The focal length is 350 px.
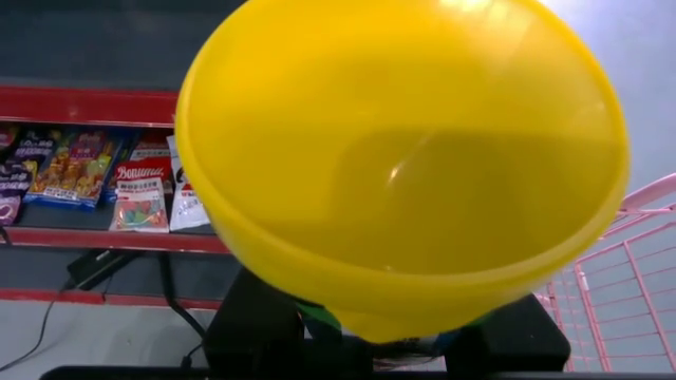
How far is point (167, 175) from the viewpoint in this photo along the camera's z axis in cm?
73.9

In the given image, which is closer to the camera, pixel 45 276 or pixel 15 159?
pixel 15 159

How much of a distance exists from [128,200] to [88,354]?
667 millimetres

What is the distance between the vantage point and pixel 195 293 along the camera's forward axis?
1048 mm

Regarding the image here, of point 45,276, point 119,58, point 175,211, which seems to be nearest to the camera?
point 119,58

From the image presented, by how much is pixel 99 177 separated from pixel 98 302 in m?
0.540

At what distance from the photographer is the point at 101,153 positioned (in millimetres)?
776

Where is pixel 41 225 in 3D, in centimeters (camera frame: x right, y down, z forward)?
(-61.9, 6.7, 72.7)

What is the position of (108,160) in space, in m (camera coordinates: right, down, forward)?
(-0.507, -0.073, 0.768)

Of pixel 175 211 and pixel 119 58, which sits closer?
pixel 119 58

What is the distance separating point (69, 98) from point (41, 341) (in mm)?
1098

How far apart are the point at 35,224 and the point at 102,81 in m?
0.562

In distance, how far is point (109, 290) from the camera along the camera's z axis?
3.471ft

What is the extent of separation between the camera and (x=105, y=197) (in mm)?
746

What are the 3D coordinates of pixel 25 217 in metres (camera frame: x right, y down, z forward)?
(-0.659, 0.052, 0.735)

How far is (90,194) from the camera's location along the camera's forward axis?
730 millimetres

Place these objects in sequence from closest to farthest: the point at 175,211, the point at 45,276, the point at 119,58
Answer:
the point at 119,58, the point at 175,211, the point at 45,276

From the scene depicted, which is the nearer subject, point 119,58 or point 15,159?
point 119,58

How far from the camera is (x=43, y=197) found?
2.396ft

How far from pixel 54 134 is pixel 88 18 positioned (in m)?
0.523

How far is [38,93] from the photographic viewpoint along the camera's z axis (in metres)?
0.366

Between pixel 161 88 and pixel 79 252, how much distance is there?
3.261 feet

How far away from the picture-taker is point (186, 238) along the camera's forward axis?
71.8cm
